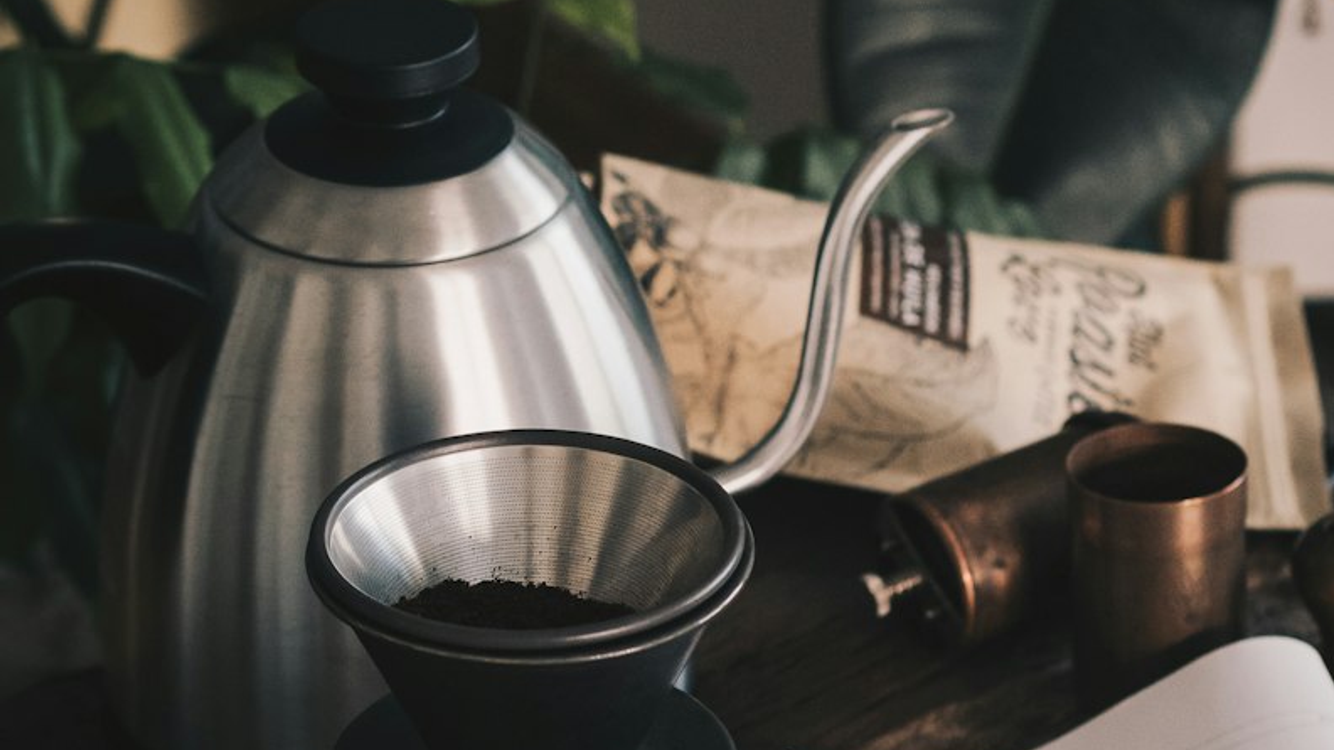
Can u tell how long the metal mesh filter cone located at [538, 523] is
(Unit: m) Tell me briefly. It's 0.101 metres long.
How far is the reusable coffee filter located at [531, 540] from where the picture was taken, in m? Tell me briefly. The reusable coffee filter located at [531, 540] sits about 0.937 metres away.
In the actual world, the metal mesh filter cone located at [538, 523] is how far from the reusable coffee filter located at [531, 540], in m? Tell me briefly. Looks like 0.004 metres.
